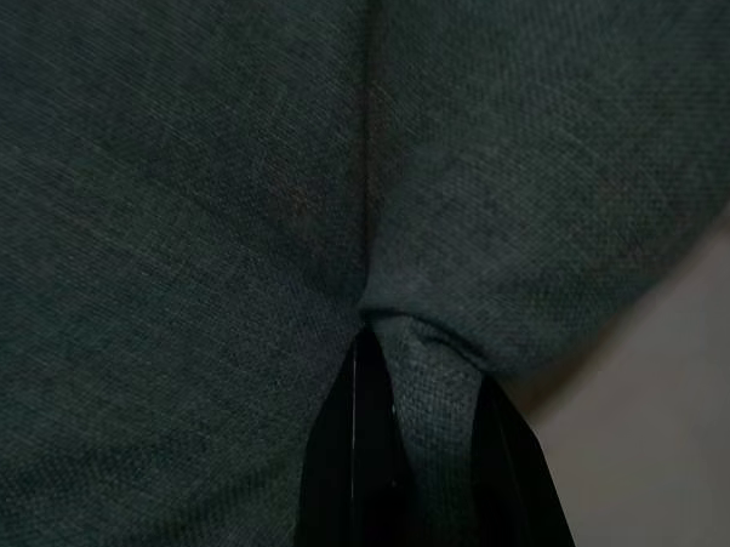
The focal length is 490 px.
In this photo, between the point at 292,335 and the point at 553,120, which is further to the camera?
the point at 292,335

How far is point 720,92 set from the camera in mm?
68

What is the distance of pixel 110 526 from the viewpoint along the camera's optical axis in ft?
0.270

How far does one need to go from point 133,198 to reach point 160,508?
0.055 m

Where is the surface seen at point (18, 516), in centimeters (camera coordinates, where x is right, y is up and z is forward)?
(-5.8, -4.1, 8.2)

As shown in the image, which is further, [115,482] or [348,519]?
[115,482]

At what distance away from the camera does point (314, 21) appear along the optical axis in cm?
8.6

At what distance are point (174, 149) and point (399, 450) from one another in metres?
0.065

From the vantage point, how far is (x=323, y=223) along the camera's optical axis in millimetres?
93

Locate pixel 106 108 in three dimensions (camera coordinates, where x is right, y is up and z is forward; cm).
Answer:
(-4.6, 3.0, 8.6)

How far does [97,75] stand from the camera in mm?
85

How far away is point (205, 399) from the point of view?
88 millimetres

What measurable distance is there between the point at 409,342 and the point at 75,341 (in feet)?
0.195

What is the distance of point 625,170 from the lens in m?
0.068

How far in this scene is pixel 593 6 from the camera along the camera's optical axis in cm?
6.9

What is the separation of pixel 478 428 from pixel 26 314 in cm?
8.0

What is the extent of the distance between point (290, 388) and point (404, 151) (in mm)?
49

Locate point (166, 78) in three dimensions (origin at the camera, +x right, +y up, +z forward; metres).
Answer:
(-0.035, 0.035, 0.086)

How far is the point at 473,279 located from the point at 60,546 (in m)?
0.082

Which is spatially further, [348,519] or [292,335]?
[292,335]

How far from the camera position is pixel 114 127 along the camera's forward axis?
0.282 ft
